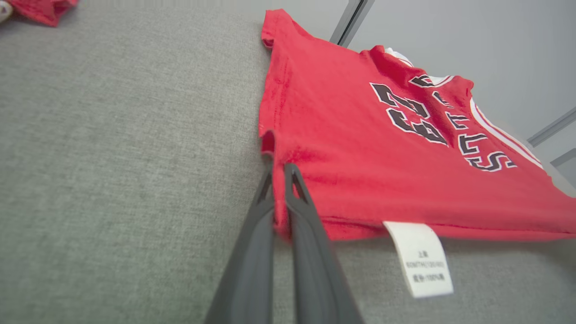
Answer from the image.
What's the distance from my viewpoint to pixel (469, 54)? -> 704 mm
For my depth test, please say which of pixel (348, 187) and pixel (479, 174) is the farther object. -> pixel (479, 174)
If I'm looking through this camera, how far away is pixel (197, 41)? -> 206 mm
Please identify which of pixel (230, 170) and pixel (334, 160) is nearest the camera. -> pixel (230, 170)
